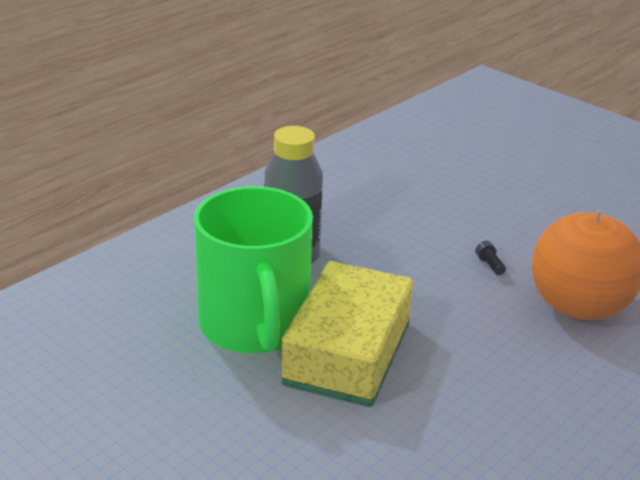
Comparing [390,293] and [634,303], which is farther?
[634,303]

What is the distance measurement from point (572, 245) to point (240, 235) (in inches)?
9.35

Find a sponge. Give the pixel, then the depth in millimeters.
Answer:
(347, 333), 678 millimeters

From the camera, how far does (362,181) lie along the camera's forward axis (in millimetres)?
929

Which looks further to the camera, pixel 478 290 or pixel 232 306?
pixel 478 290

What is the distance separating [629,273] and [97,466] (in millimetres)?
382

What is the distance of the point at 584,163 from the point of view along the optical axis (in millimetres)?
971

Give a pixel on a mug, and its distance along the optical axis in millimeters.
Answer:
(251, 268), 683 millimeters

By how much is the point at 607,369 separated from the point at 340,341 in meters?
0.194

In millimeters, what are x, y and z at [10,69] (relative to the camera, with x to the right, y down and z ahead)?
(-999, -550, 3347)

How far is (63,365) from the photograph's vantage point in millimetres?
705

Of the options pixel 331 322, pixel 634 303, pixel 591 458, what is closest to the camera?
pixel 591 458

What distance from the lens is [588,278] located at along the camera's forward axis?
28.39 inches

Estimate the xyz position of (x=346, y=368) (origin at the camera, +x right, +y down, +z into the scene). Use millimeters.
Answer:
(17, 83, 667)

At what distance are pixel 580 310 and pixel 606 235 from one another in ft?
0.184

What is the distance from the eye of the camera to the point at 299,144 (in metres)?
0.761

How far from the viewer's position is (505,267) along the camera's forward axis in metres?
0.803

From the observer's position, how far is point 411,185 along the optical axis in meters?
0.926

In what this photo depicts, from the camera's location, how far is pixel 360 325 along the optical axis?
686 millimetres
